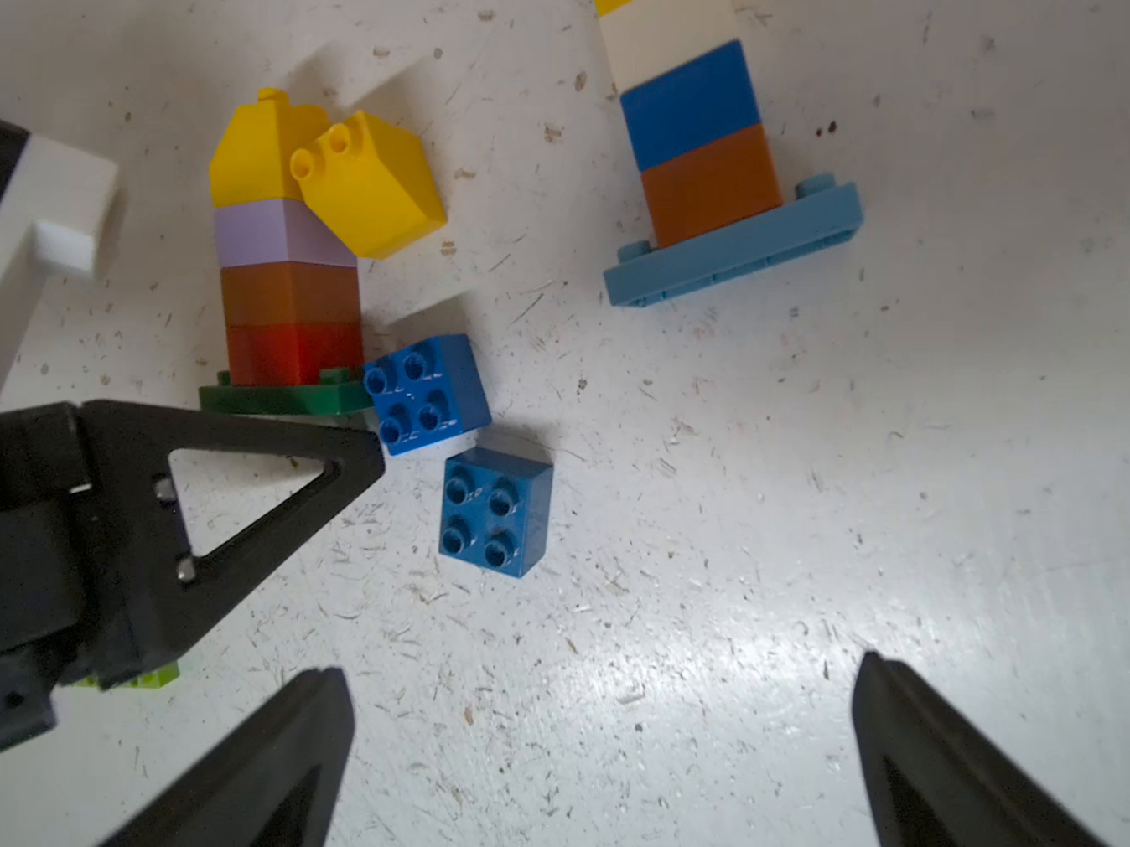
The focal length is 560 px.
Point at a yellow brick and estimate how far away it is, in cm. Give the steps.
Pixel: (363, 176)
Edge pixels: (317, 215), (424, 154)
Span in pixels = sqrt((424 - 317)**2 + (215 - 154)**2) = 123 px
Real span ~ 4.1 cm
Depth = focal length * real span / span in pixels = 560 * 4.1 / 123 = 18.7 cm
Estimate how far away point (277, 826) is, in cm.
8.4
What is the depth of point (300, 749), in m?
0.089
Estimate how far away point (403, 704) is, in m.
0.228
